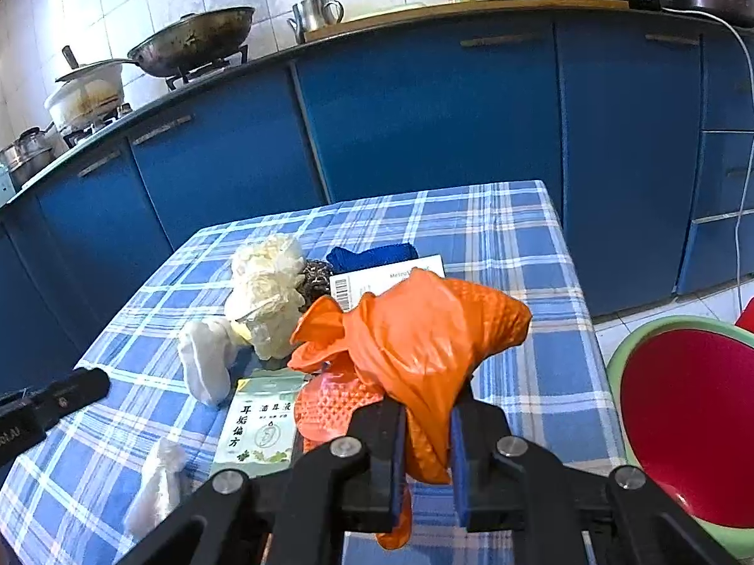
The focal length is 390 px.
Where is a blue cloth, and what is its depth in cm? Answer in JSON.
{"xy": [392, 253], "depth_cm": 32.3}
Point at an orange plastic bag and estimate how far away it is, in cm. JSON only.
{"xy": [414, 342], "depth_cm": 10.4}
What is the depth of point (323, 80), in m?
0.592
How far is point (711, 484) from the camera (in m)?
0.321
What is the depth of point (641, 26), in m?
0.562
